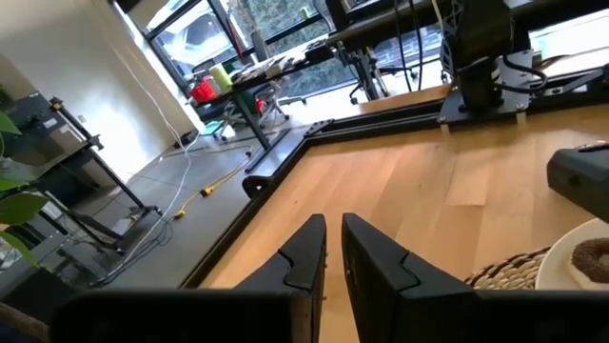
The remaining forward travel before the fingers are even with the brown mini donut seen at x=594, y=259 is 103 mm.
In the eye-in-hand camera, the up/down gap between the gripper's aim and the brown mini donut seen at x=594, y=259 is 87 mm down.
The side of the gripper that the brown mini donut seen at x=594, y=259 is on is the right.
